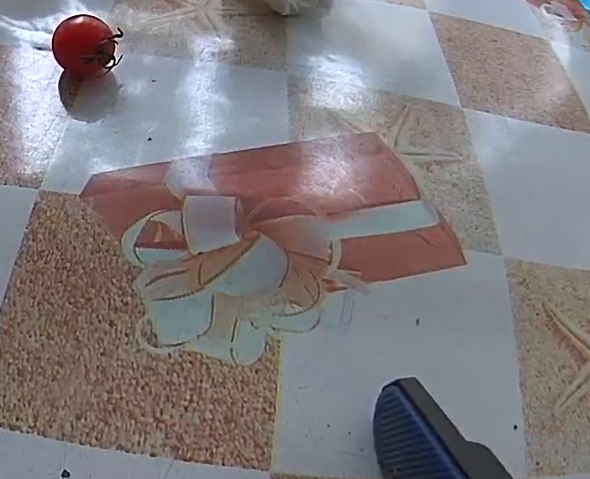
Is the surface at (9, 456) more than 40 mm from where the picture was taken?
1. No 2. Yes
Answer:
2
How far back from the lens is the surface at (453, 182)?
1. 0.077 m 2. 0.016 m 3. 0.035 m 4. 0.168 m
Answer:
4
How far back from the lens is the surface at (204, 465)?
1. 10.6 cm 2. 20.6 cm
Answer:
1
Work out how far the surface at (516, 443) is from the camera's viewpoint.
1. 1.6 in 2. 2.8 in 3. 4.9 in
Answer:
3
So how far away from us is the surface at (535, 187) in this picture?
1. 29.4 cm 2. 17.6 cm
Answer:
2
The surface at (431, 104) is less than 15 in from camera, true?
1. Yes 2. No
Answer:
1
